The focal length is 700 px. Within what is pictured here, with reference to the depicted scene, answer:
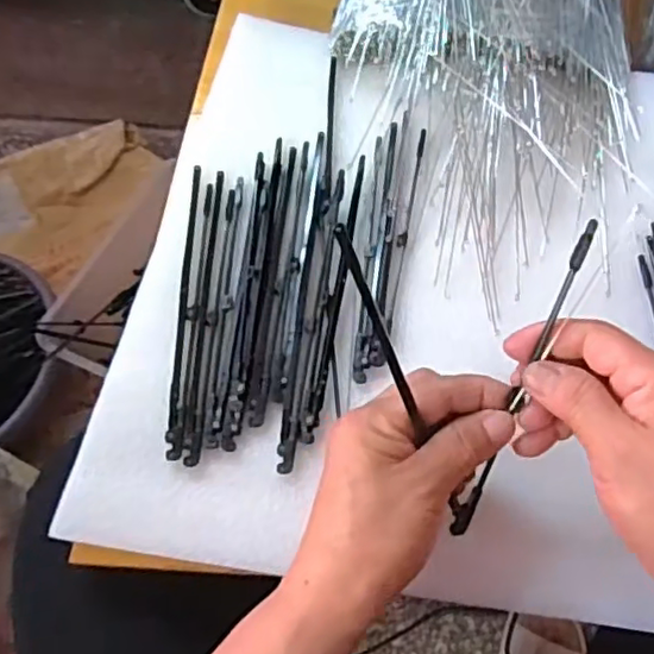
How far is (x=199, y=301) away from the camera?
16.93 inches

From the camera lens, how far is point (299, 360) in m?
0.411

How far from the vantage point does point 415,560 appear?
297mm

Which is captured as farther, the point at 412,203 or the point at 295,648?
the point at 412,203

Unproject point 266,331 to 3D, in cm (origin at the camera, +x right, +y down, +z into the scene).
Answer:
(-3.3, 0.2, 42.1)

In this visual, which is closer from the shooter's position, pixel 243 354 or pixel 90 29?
pixel 243 354

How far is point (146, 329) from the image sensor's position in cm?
42.2

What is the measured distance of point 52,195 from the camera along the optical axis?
1085mm

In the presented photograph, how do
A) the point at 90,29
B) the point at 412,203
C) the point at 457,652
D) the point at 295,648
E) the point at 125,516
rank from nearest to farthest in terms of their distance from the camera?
the point at 295,648
the point at 125,516
the point at 412,203
the point at 457,652
the point at 90,29

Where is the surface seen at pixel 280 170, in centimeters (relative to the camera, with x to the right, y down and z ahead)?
(-2.9, -10.3, 46.8)

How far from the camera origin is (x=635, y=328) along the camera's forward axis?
406 millimetres

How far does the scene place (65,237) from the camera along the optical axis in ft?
3.491

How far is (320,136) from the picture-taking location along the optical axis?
475 millimetres

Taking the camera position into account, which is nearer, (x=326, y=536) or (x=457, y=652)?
(x=326, y=536)

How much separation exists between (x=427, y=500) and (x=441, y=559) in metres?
0.084

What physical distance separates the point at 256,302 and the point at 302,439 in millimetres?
89

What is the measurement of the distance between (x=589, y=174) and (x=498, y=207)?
7.1cm

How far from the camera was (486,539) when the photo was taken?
0.366 metres

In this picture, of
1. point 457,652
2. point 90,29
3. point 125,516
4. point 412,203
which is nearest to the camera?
point 125,516

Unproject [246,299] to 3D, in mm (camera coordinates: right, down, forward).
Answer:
(-46, -17, 430)

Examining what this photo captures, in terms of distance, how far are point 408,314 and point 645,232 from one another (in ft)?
0.545

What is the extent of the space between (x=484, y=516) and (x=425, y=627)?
0.510 meters

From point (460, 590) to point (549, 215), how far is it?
23.3 cm
